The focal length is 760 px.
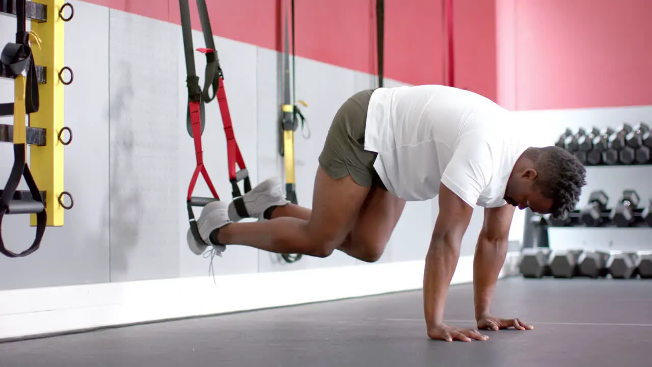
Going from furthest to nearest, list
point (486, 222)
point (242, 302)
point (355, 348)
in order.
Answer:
1. point (242, 302)
2. point (486, 222)
3. point (355, 348)

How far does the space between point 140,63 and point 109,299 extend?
96 centimetres

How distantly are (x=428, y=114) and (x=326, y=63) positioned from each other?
1.99 meters

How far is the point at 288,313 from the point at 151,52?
1280mm

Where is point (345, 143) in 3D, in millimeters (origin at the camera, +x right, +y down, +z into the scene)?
(64, -132, 2531)

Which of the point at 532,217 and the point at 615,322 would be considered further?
the point at 532,217

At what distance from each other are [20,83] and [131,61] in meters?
0.85

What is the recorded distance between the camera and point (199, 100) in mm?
2785

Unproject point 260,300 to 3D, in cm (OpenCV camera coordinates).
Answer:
(-32, 56, 361)

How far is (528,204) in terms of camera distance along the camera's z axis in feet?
7.60

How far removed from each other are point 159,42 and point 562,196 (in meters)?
1.83

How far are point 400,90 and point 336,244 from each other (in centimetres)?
58

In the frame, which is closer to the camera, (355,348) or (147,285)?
(355,348)

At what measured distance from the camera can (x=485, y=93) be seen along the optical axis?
643cm

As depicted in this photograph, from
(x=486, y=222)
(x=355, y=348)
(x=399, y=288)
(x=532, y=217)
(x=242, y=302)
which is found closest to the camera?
(x=355, y=348)

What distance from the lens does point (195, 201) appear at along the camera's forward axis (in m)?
2.88

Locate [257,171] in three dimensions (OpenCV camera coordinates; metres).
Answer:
(-0.34, -0.06, 3.75)

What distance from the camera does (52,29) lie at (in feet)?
7.97

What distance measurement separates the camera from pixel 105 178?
9.61 ft

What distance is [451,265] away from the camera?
2232mm

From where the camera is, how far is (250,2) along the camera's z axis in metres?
3.76

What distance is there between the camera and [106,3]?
2.96 m

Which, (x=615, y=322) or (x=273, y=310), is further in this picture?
(x=273, y=310)
